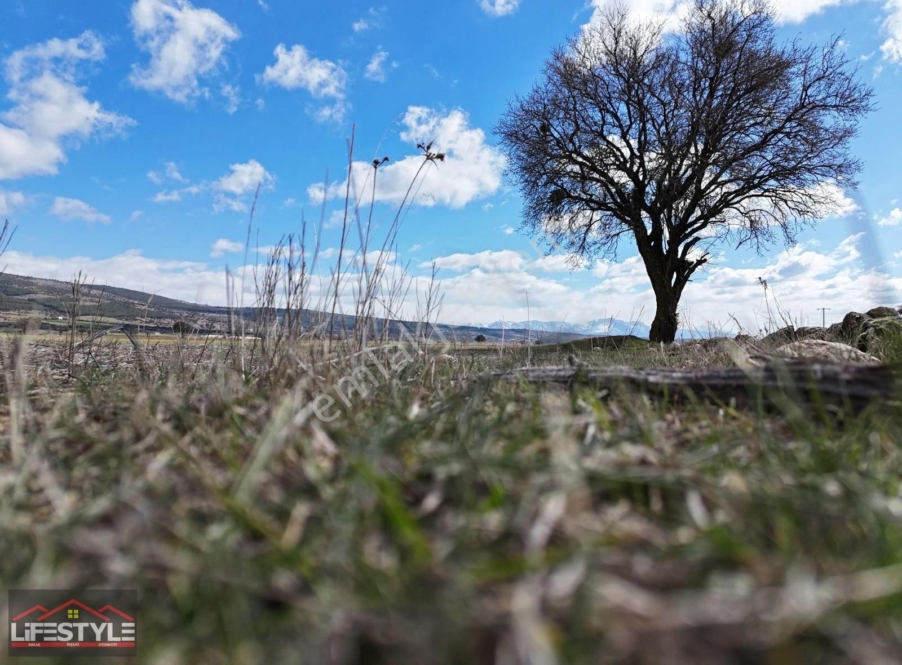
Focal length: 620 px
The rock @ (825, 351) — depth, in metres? 2.9
